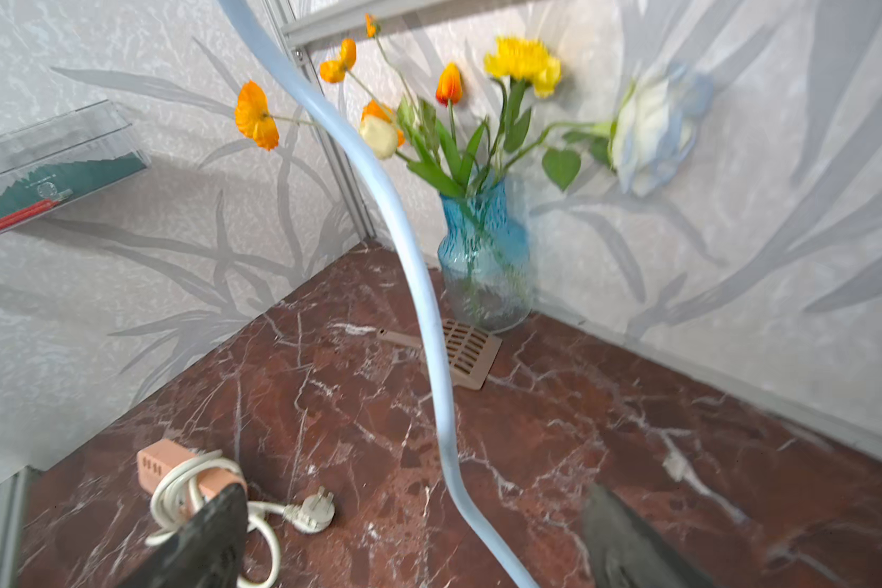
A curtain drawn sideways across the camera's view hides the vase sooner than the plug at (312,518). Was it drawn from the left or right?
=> right
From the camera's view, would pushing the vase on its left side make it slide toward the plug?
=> no
